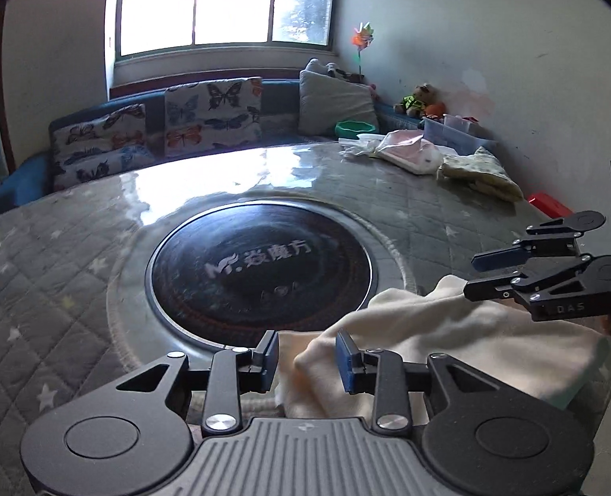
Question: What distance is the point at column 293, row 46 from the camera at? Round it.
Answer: 8 ft

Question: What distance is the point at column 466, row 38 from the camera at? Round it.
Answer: 4 ft

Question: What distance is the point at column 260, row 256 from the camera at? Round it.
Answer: 1 ft

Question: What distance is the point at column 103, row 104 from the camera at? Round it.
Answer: 4 ft

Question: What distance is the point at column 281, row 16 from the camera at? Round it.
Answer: 7 ft

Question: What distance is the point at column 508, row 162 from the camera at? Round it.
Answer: 5 ft

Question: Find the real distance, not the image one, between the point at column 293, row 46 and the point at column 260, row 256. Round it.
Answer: 9 ft

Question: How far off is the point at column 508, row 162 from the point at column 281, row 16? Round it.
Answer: 8 ft

